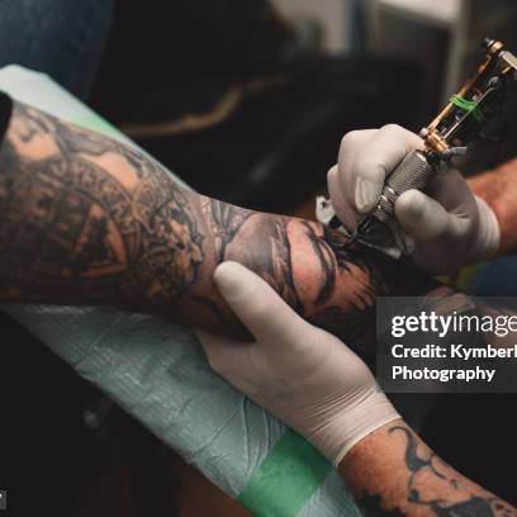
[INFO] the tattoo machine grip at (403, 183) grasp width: 2.4 cm
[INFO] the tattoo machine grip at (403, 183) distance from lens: 60.2 cm
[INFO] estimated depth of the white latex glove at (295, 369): 60.9 cm
